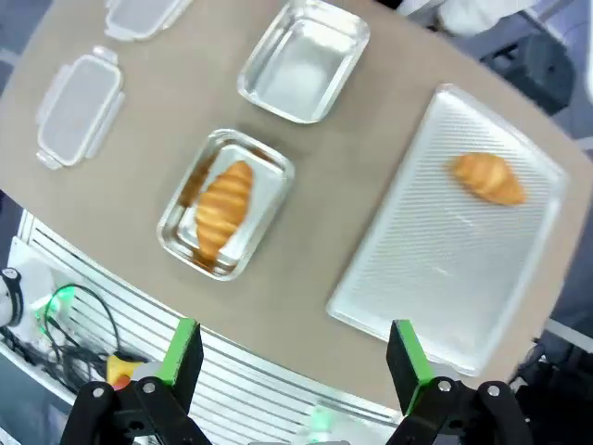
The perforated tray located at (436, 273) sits 49.4cm from the camera.
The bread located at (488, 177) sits 43.9cm from the camera.
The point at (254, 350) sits 50.2cm from the camera.
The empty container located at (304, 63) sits 47.1cm from the camera.
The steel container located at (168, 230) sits 45.3cm from the camera.
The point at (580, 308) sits 141.1cm from the camera.
